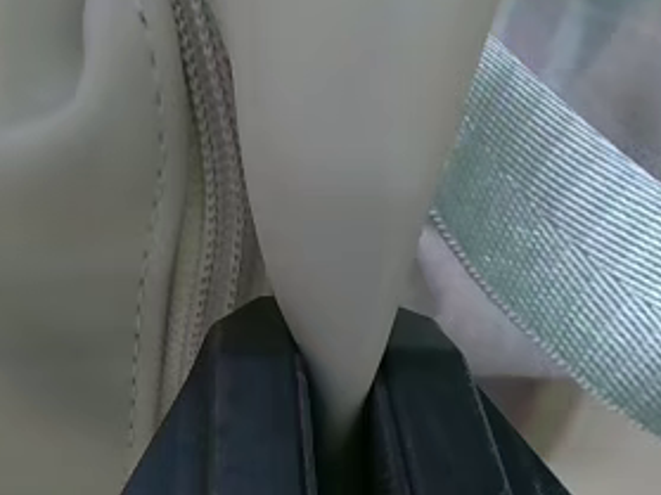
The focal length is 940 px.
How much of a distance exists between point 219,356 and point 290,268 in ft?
0.037

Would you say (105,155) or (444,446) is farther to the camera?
(105,155)

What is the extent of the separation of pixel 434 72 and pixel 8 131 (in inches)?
2.00

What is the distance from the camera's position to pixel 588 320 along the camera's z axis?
3.29 inches

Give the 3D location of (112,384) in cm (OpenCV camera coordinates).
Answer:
(-2.6, 1.7, 11.1)

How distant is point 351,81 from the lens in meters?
0.077

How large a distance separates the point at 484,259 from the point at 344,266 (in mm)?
16

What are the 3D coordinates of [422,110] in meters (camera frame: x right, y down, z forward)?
(0.007, -0.011, 0.077)

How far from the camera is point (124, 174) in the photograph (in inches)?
3.82

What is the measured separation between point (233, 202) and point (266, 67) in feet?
0.058

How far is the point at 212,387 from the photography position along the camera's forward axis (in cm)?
7.1

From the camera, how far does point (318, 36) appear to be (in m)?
0.078

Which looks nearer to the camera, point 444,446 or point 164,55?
point 444,446

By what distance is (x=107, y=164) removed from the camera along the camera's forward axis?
97mm

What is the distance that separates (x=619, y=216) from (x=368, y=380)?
0.085 ft

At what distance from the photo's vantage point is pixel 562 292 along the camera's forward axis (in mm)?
85

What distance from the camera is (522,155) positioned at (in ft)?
0.278

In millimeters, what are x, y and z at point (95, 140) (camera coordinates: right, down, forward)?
(-25, -11, 96)

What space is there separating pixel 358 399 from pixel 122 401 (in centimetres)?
4.5

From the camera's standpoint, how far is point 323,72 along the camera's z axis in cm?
7.8
